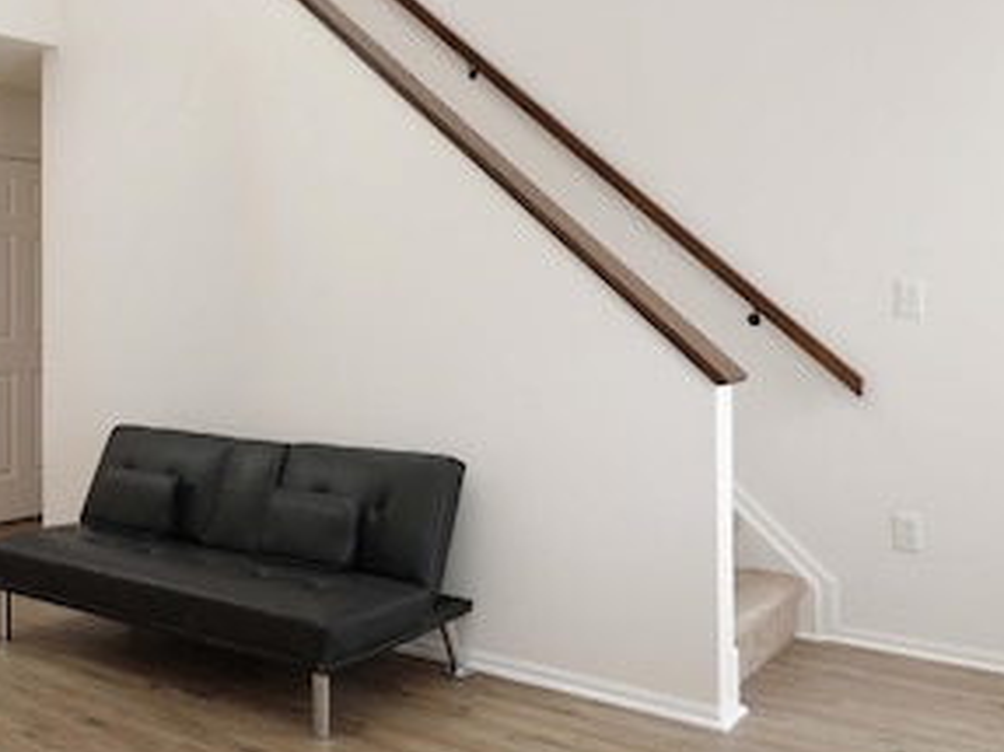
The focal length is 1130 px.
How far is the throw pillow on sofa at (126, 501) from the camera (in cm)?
418.8
